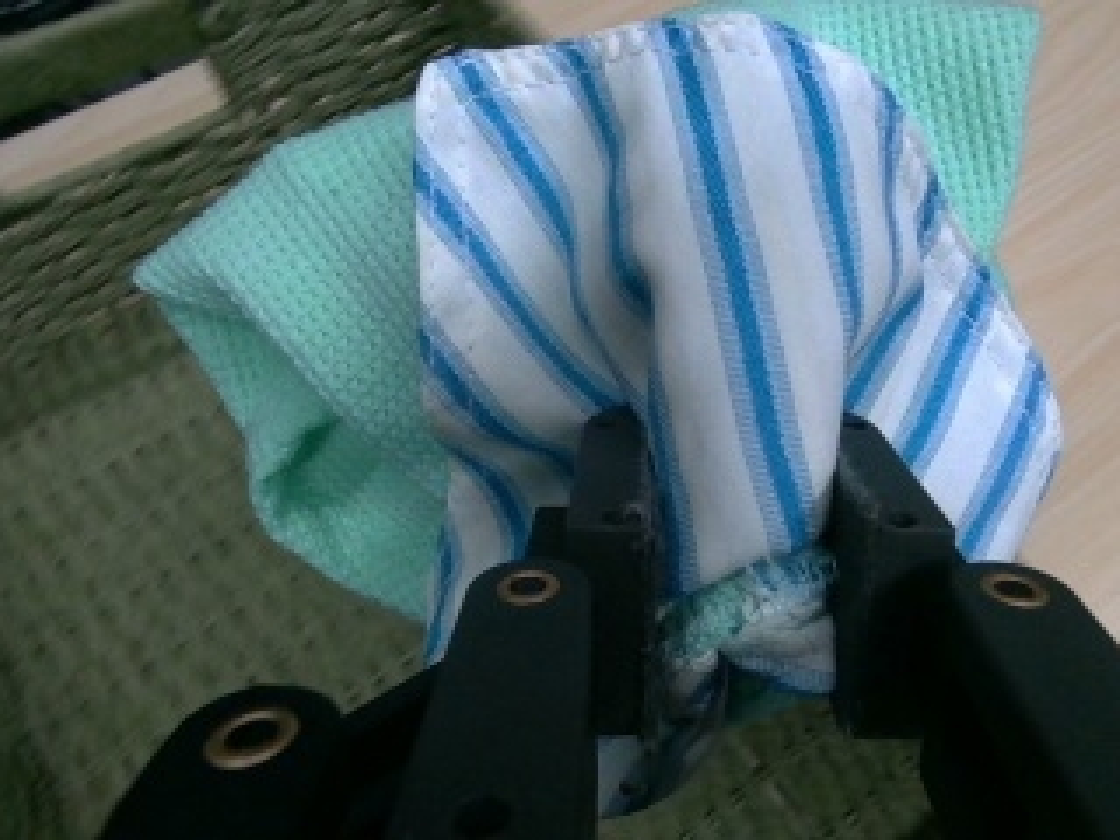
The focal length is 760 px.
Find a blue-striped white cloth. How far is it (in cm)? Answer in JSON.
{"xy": [701, 264], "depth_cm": 8.5}
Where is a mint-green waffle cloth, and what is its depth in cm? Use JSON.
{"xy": [278, 281], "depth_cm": 10.9}
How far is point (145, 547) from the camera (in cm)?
27.6
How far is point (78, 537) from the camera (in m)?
0.276
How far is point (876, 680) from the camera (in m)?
0.078
